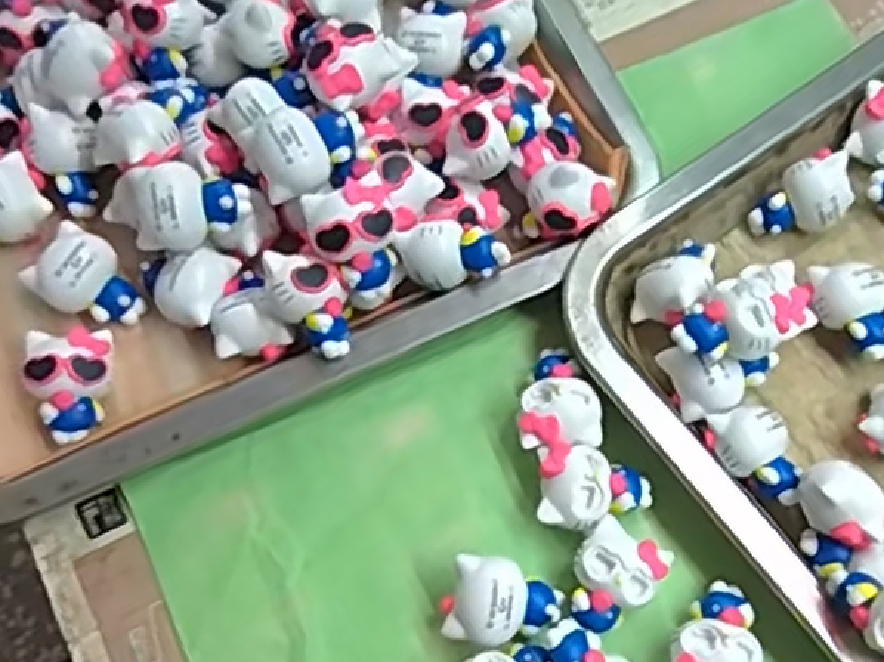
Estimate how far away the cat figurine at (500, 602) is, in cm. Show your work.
Opposite edges: (439, 606), (560, 605)
Physical size: about 3.6 cm
Size in the image = sqrt((560 - 439)^2 + (606 - 605)^2) = 121 px
Focal length: about 960 px
Depth = focal length * physical size / size in the image = 960 * 3.6 / 121 = 28.6 cm
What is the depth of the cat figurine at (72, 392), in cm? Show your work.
Opposite edges: (71, 323), (71, 443)
Physical size: about 3.7 cm
Size in the image = 443 - 323 = 120 px
Depth = focal length * physical size / size in the image = 960 * 3.7 / 120 = 29.6 cm
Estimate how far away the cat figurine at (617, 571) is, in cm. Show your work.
Opposite edges: (580, 543), (659, 591)
Physical size: about 2.7 cm
Size in the image = sqrt((659 - 580)^2 + (591 - 543)^2) = 92 px
Depth = focal length * physical size / size in the image = 960 * 2.7 / 92 = 28.2 cm
